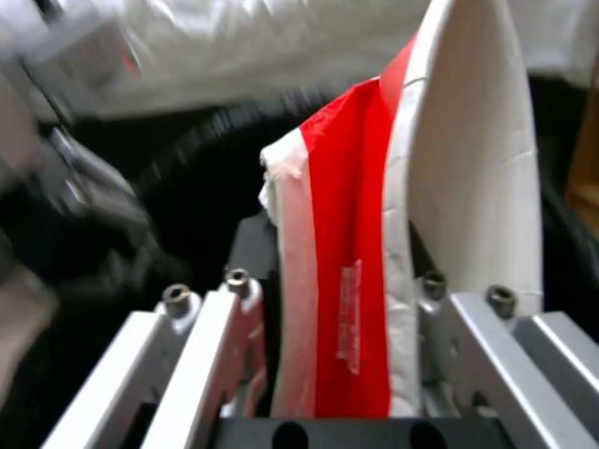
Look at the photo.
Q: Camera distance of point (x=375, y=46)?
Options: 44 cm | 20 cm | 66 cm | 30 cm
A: 66 cm
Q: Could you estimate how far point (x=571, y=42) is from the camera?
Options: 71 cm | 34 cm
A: 71 cm
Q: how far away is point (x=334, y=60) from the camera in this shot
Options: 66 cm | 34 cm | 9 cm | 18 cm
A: 66 cm
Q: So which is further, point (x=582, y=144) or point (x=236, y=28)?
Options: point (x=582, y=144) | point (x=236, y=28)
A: point (x=582, y=144)
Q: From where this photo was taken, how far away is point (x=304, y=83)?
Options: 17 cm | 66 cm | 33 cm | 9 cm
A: 66 cm
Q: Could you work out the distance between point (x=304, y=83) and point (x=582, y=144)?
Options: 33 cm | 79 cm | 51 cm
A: 79 cm
